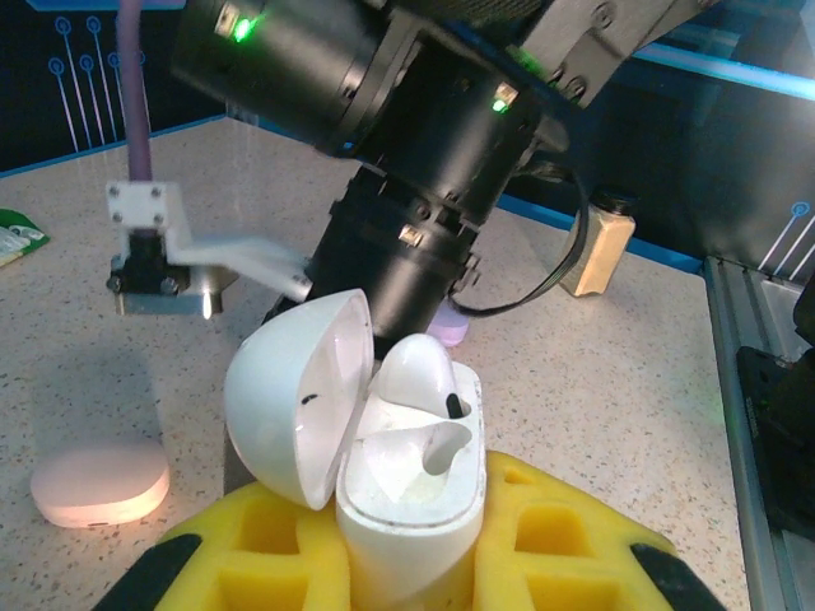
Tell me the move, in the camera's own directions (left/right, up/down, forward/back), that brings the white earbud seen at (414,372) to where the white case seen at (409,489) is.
1 mm to the left; 14 mm down; 15 mm back
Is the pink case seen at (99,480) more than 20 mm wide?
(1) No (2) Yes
(2) Yes
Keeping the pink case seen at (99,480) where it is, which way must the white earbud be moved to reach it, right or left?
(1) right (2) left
(2) left
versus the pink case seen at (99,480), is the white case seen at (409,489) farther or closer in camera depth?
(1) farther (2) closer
(2) closer
